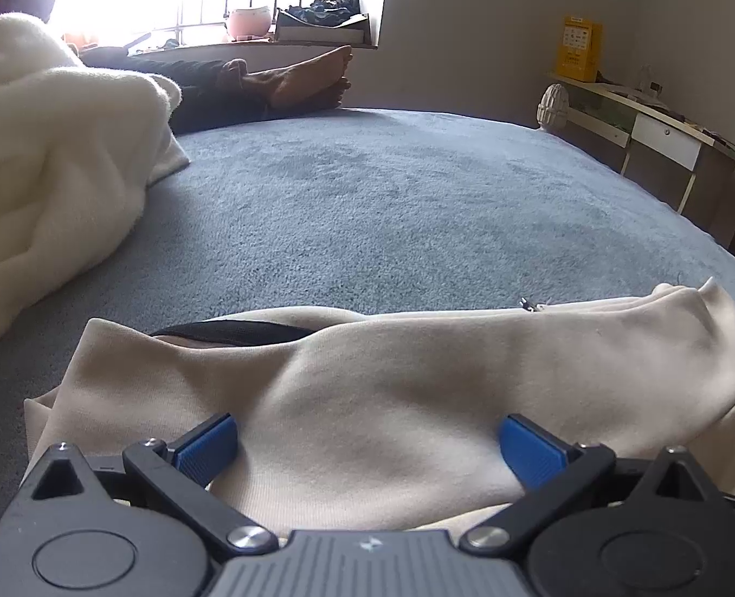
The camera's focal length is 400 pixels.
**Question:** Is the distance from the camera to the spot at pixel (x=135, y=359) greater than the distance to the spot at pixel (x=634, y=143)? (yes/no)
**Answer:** no

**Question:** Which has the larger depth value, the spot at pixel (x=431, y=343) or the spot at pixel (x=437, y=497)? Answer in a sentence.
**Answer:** The spot at pixel (x=431, y=343) sits farther back.

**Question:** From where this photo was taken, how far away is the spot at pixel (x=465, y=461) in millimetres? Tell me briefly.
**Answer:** Roughly 124 mm from the viewpoint.

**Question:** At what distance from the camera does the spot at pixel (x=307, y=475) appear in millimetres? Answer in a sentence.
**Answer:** The depth is 122 mm.

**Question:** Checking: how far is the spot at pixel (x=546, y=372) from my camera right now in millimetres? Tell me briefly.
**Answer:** Roughly 158 mm from the viewpoint.

